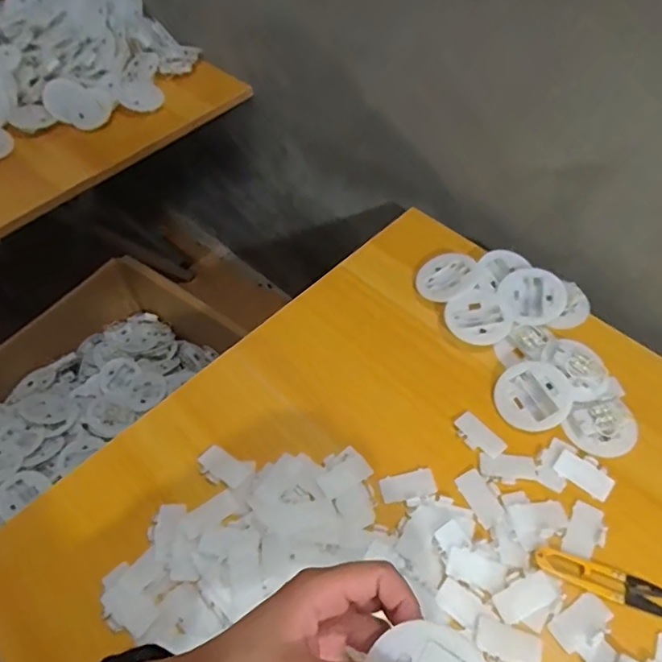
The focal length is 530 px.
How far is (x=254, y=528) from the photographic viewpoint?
438mm

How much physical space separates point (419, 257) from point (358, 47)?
30.8 cm

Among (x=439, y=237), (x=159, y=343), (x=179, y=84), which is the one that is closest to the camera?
(x=439, y=237)

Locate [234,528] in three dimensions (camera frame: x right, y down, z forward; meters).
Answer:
(-0.080, 0.165, 0.440)

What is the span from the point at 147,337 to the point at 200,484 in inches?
20.56

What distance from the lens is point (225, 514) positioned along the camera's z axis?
449mm

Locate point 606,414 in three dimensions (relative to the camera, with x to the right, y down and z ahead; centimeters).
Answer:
(25.3, 7.7, 48.4)

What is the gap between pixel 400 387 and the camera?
519 millimetres

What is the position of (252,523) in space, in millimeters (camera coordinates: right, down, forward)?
(-66, 161, 442)

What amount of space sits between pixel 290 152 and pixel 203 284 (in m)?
0.458

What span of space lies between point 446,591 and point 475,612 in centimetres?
2.5

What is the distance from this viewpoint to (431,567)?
421 millimetres

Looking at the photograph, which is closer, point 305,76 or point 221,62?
point 305,76

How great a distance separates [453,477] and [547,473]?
8.3 cm

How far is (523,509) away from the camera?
1.468 feet

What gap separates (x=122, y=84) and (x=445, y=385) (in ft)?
2.233

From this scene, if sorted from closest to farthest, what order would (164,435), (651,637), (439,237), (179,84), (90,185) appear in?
(651,637), (164,435), (439,237), (90,185), (179,84)

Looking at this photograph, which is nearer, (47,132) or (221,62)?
(47,132)

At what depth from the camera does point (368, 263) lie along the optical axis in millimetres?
612

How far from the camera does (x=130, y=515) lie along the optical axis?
0.469 meters

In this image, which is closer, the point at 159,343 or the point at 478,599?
the point at 478,599

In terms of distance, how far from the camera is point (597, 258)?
0.593 m

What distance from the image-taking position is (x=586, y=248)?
59.6 centimetres
